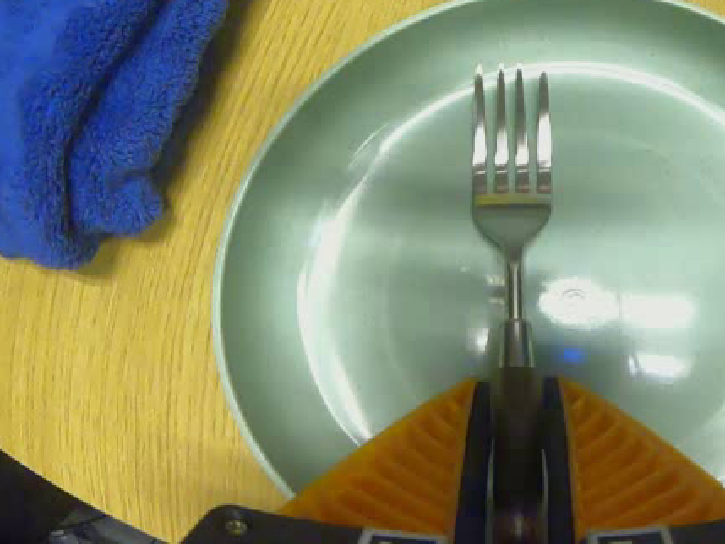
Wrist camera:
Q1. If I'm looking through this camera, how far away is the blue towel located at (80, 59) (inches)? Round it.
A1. 6

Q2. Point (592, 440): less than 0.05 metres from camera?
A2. no

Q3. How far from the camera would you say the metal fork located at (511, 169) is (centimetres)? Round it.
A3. 15

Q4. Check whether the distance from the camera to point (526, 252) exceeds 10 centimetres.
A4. yes

